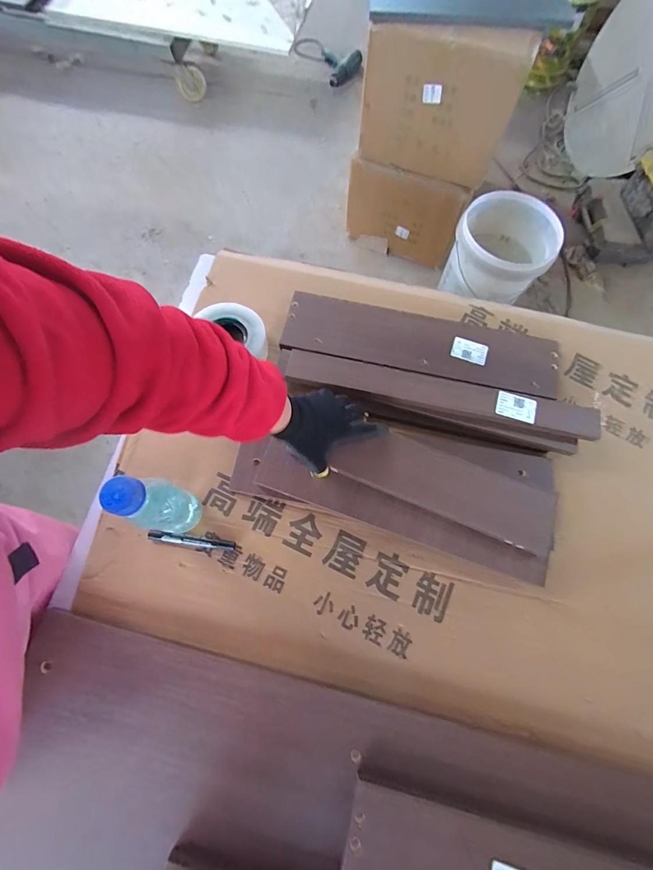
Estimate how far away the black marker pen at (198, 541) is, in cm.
52.1
